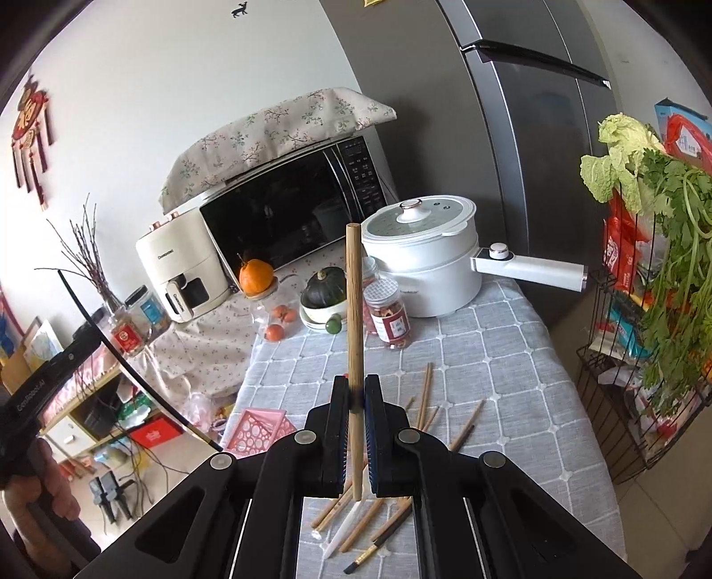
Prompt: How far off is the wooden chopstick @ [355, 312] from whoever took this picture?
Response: About 11.1 cm.

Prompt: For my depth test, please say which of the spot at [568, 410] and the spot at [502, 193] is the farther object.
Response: The spot at [502, 193].

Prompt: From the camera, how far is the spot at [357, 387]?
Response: About 10.8 cm.

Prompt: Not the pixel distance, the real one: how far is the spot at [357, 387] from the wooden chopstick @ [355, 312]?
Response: About 3.0 cm.

